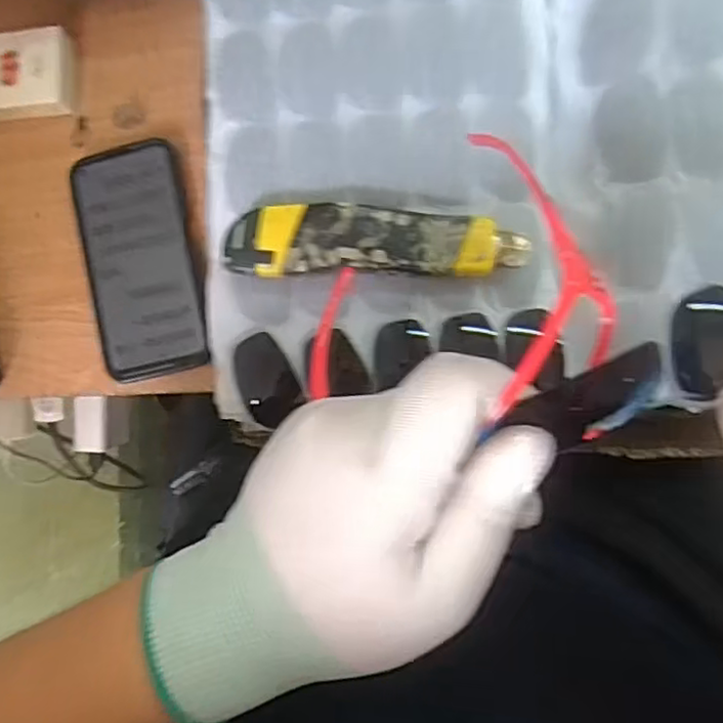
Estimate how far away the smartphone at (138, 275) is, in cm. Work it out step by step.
Opposite edges: (120, 145), (164, 376)
True size across the line of sight ≈ 16.6 cm
Size in pixels = √((164 - 120)² + (376 - 145)²) = 235 px
Focal length ≈ 680 px
Distance = focal length × true size / size in pixels = 680 × 16.6 / 235 = 48.0 cm
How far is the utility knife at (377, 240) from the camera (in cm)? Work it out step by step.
Opposite edges: (224, 240), (528, 240)
True size across the line of sight ≈ 16.3 cm
Size in pixels = 528 - 224 = 304 px
Distance = focal length × true size / size in pixels = 680 × 16.3 / 304 = 36.5 cm
